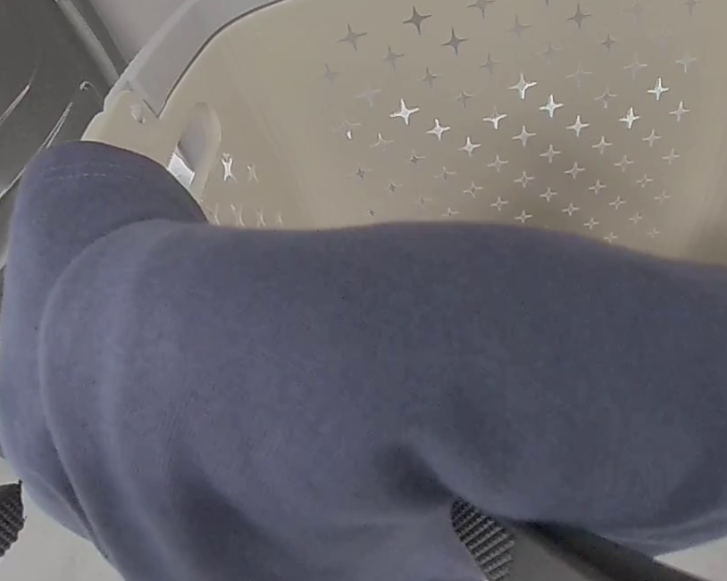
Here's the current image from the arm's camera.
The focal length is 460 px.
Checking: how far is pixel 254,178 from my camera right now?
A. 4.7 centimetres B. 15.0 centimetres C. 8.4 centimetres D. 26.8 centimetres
D
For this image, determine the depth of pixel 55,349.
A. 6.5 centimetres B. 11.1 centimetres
A
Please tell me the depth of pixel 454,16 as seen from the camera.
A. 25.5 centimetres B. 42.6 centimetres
A
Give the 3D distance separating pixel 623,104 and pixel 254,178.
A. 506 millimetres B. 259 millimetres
B
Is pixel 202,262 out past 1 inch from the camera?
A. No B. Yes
B
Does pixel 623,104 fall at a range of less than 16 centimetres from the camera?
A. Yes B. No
B
